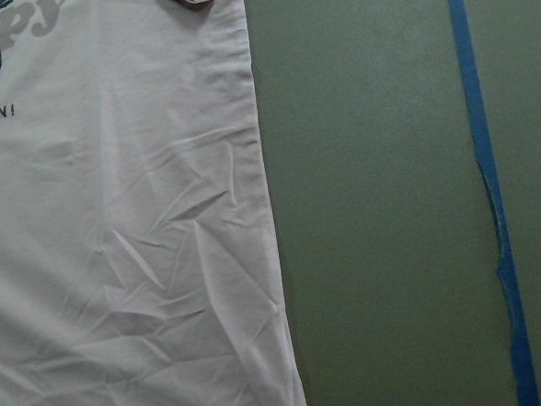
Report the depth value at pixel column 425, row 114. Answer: 26.7 cm.
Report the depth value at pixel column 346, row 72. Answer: 28.5 cm.
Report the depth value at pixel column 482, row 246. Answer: 23.9 cm.
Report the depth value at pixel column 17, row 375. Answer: 26.4 cm.
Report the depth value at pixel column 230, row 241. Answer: 26.4 cm.
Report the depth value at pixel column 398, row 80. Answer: 27.6 cm.
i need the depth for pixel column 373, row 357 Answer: 23.3 cm.
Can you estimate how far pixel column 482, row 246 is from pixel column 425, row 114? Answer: 8.7 cm.
